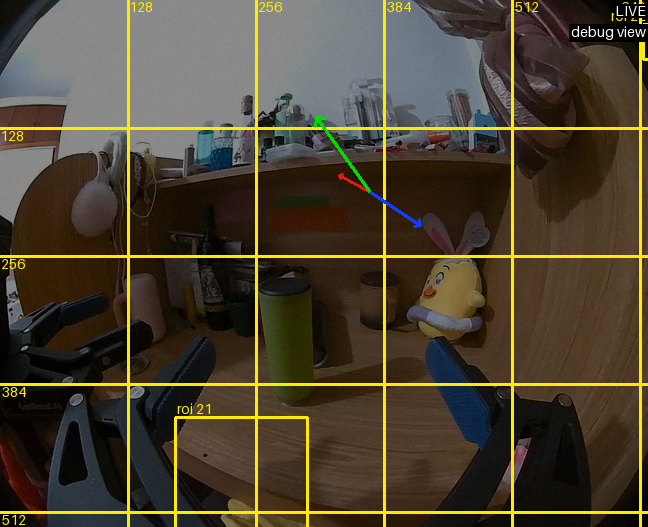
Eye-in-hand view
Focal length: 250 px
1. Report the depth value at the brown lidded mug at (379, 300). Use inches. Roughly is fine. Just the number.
21
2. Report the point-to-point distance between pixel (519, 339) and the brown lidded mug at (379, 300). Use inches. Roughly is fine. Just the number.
12
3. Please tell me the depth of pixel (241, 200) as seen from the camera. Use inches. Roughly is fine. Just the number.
27
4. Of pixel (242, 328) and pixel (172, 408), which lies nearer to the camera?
pixel (172, 408)
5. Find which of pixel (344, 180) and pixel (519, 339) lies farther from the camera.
pixel (344, 180)
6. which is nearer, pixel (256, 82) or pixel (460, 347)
pixel (460, 347)
